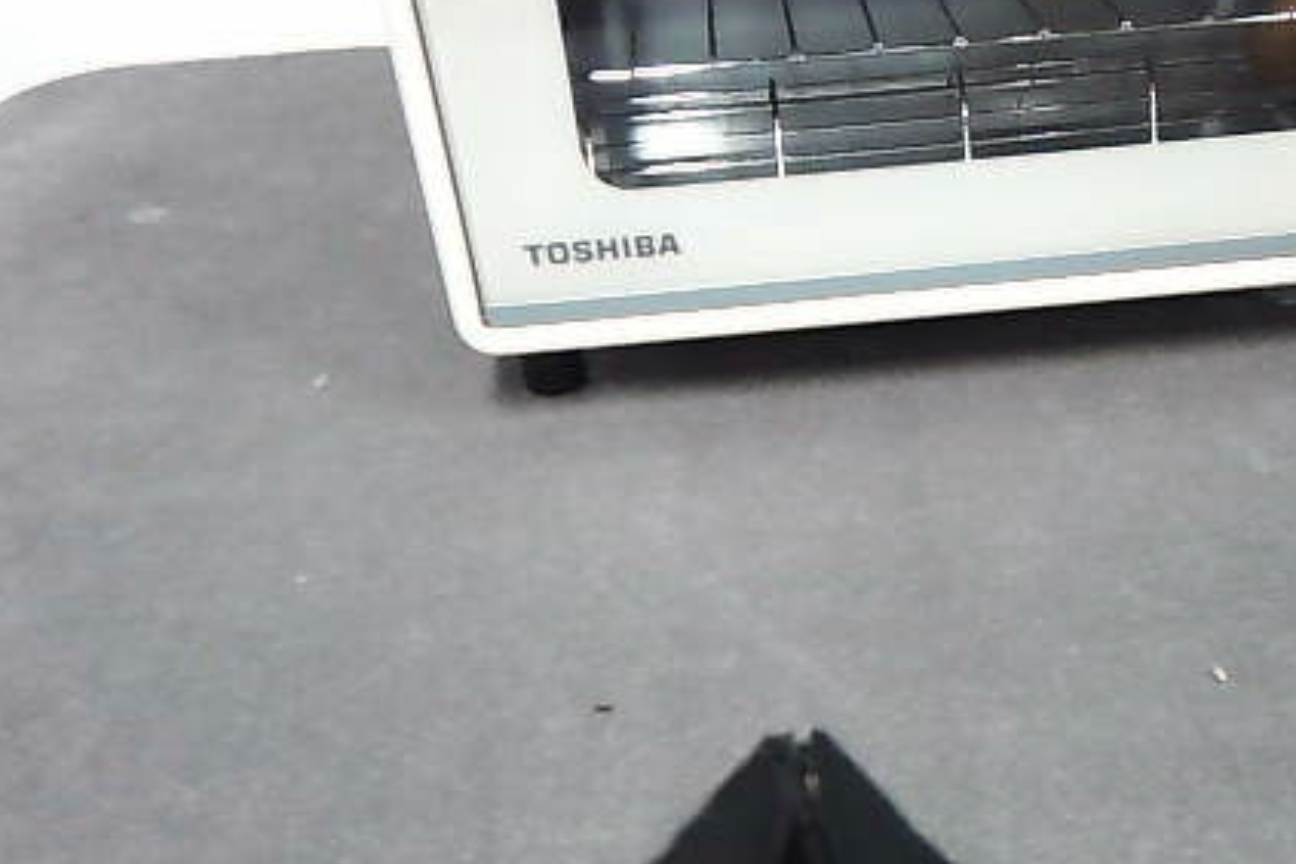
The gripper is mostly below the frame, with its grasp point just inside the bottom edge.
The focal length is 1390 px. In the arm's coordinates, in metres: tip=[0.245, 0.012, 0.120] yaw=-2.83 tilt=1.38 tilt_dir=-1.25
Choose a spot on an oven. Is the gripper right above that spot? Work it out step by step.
Oven: pixel (1021, 249)
Spot straight below the gripper: below the picture
Offset right in the picture ≈ 0.057 m
Offset up in the picture ≈ 0.271 m
Picture right, in the arm's axes = (cos(yaw), sin(yaw)) = (cos(-2.83), sin(-2.83)) = (-0.952, -0.307)
Picture up, in the arm's axes = (-sin(yaw), cos(yaw)) = (0.307, -0.952)
Move = offset right * picture right + offset up * picture up = 0.057 * (-0.952, -0.307) + 0.271 * (0.307, -0.952) = (0.029, -0.275) m
Target = tip + move = (0.245, 0.012) + (0.029, -0.275) = (0.274, -0.263) m
Distance to move = sqrt(0.029^2 + (-0.275)^2) = 0.277 m
Lined up (within 0.02 m)? 0.277 >= 0.02, so no
